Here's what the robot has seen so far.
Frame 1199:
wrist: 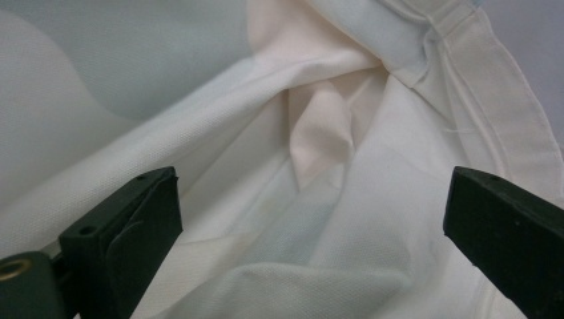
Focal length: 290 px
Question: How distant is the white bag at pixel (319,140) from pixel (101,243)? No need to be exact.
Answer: around 13 cm

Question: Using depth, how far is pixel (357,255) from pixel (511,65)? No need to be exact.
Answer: around 13 cm

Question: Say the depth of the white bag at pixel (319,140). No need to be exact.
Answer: around 17 cm

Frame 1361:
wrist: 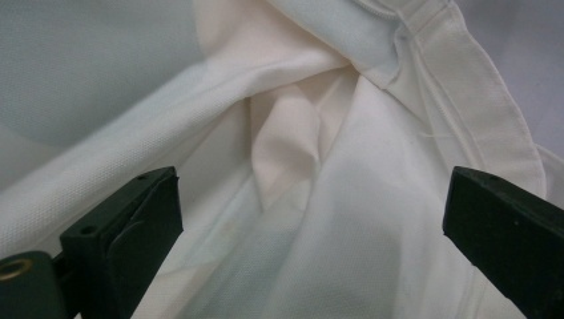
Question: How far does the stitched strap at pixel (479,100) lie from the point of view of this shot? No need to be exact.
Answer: around 14 cm

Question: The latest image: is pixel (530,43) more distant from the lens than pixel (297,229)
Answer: yes

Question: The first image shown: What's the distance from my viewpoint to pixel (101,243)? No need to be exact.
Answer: around 6 cm

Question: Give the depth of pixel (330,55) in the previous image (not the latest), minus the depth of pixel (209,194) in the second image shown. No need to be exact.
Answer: 3 cm

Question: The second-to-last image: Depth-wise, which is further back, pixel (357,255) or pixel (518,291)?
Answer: pixel (357,255)

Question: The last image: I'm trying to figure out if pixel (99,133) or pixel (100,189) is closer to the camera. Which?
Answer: pixel (100,189)

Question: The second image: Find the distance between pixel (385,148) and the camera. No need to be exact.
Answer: around 15 cm

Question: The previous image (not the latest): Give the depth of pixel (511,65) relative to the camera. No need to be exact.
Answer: around 15 cm

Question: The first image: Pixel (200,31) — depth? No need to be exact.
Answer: around 16 cm

